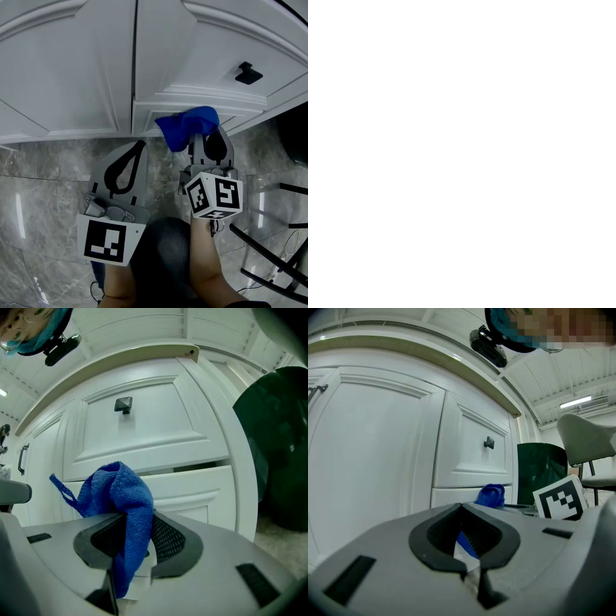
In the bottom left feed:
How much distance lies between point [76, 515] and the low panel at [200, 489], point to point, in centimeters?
roughly 19.1 cm
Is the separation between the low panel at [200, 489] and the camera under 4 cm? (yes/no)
no
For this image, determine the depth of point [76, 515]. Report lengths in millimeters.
roughly 101 mm
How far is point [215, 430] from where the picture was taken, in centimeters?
roughly 12.4 cm
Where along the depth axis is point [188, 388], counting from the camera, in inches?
roughly 5.7 in
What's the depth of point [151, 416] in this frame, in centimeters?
roughly 14.0 cm
